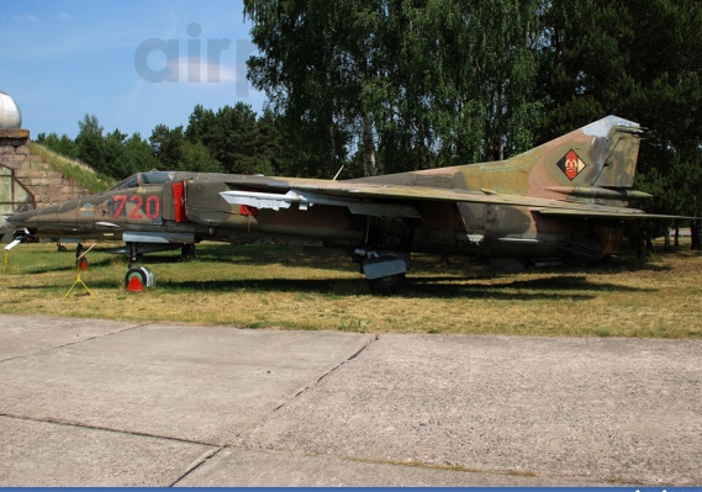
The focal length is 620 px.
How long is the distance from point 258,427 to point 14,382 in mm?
2693

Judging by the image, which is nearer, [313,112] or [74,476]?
[74,476]

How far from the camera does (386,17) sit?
18561 millimetres

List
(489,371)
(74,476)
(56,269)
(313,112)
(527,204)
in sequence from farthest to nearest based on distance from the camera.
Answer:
(313,112) → (56,269) → (527,204) → (489,371) → (74,476)

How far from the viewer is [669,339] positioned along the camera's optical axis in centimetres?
766

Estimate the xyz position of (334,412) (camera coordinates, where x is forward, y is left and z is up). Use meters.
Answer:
(4.90, 0.13, -1.32)

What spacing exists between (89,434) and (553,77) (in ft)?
56.5

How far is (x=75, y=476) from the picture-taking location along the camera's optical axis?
3.72m

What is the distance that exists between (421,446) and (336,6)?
16.9 metres

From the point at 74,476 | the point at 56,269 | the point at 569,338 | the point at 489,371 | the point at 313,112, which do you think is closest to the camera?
the point at 74,476

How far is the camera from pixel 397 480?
12.1 ft

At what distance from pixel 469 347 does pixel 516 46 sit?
13.6m

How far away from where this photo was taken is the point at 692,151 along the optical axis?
16922 mm

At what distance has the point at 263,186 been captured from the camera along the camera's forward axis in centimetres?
1185

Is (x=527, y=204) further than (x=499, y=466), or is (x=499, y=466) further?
(x=527, y=204)

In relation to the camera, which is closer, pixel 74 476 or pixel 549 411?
pixel 74 476

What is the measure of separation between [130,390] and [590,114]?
49.0 ft

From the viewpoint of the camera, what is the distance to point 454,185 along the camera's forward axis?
13.1 m

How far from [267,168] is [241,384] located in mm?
68569

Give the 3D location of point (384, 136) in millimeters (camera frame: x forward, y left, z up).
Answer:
(19186, -1039, 3431)

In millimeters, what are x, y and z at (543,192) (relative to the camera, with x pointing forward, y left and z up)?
(13620, -4235, 1170)

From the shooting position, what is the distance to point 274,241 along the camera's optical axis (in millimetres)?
12712

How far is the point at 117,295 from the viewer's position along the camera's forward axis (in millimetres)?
11538
